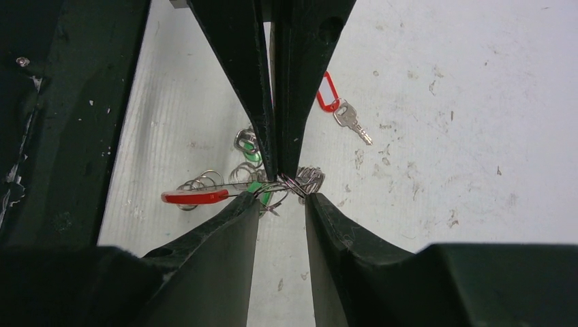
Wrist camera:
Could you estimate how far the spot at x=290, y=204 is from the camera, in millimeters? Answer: ~284 mm
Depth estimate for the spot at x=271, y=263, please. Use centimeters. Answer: ~27.1 cm
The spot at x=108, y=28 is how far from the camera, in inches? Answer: ~10.2 in
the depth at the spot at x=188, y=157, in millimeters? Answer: ~265 mm
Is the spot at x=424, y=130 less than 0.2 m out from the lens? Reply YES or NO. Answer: NO
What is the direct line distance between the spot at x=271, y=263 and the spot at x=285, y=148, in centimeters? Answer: ~17.5 cm
